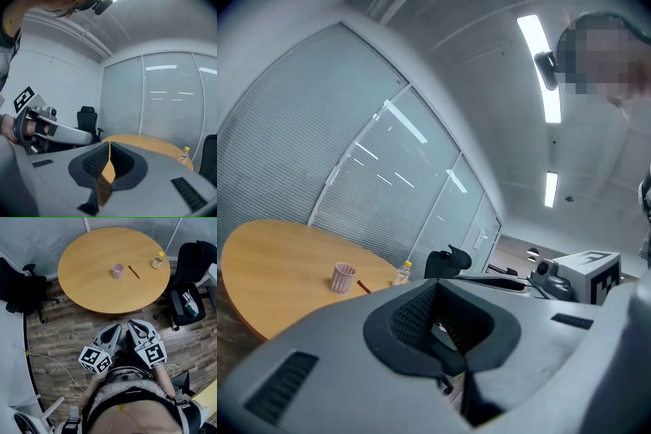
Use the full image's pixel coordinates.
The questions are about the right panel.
Pixel x=401, y=160 is at a depth of 1.21 metres.
For the cup located at x=343, y=277 versus pixel x=396, y=229, closer to the camera is the cup located at x=343, y=277.
Of pixel x=425, y=238 and pixel x=398, y=120, the one with the larger depth is pixel x=425, y=238.
Along the camera's viewing axis, pixel x=522, y=286 is 0.13 metres out.
Looking through the camera, pixel x=506, y=168 is about 2.95 metres away.
Seen from the camera, pixel x=480, y=222 lies at a depth of 2.70 metres.
A straight line from pixel x=506, y=168 to the cup located at x=343, y=277 would be 3.70 metres long.
